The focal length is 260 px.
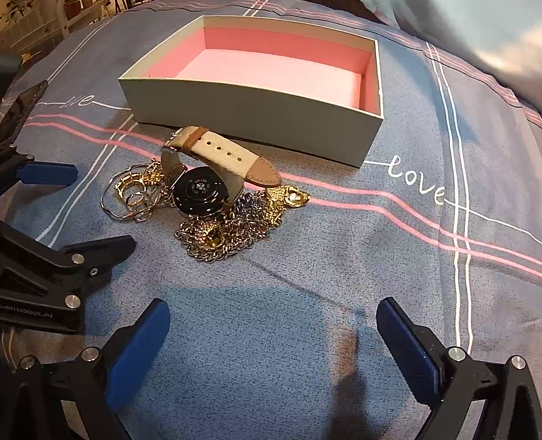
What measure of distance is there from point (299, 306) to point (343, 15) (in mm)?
461

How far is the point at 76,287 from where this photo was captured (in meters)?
0.089

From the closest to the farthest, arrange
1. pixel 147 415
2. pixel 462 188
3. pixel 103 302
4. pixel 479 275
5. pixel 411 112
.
1. pixel 147 415
2. pixel 103 302
3. pixel 479 275
4. pixel 462 188
5. pixel 411 112

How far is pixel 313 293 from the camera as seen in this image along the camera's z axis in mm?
138

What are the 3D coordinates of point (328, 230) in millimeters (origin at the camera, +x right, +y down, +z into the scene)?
(36, 6, 157)

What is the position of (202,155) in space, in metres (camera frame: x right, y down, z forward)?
(-0.033, -0.031, 0.117)

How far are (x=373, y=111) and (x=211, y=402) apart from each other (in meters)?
0.203

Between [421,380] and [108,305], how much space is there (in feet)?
0.532

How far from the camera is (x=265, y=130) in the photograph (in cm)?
17.5

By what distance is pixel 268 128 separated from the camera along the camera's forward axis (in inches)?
6.80

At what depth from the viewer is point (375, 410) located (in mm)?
103

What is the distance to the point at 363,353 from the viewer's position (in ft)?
0.396

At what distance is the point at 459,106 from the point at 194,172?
332 mm

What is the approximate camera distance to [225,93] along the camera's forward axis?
0.153 meters

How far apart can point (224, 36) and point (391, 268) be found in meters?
0.295

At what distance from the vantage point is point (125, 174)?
173mm

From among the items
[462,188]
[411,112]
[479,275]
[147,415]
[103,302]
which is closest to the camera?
[147,415]

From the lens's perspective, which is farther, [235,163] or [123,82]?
[123,82]

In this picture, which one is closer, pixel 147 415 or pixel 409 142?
pixel 147 415

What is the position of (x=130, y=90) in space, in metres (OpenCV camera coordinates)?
(-0.113, -0.105, 0.166)

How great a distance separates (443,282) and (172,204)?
0.198m

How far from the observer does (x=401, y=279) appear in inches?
5.71

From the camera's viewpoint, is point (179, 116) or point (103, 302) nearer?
point (103, 302)
